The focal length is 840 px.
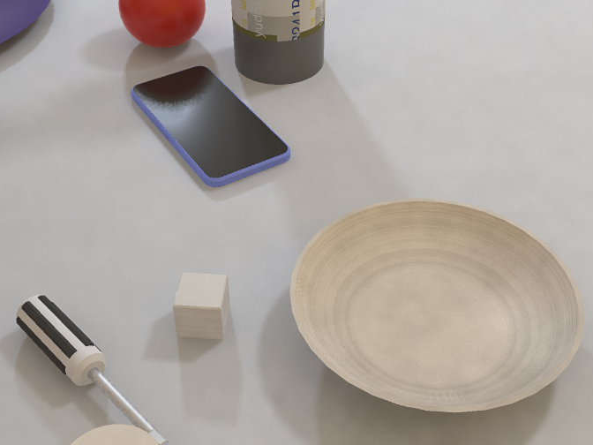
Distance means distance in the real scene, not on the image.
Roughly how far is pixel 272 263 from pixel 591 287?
7.82 inches

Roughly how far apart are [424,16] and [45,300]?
460mm

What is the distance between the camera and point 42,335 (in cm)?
46.7

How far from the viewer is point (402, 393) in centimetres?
44.6

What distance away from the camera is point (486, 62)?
0.718 meters

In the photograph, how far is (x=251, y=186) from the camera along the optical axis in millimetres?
594

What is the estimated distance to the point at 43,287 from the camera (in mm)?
520

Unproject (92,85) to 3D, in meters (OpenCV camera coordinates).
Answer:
(-0.168, -0.113, 0.692)

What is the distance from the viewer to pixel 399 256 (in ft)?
1.737

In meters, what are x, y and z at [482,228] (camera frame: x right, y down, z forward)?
(0.116, 0.004, 0.527)

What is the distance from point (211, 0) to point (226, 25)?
51mm

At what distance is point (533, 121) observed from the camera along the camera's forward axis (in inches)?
25.70

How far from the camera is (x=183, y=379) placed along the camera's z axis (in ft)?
1.534

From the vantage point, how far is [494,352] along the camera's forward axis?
47.6cm

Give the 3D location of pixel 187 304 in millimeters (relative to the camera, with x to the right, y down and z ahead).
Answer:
(-61, 46, 473)

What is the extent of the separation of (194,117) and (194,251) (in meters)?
0.139

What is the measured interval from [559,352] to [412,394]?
0.270 feet
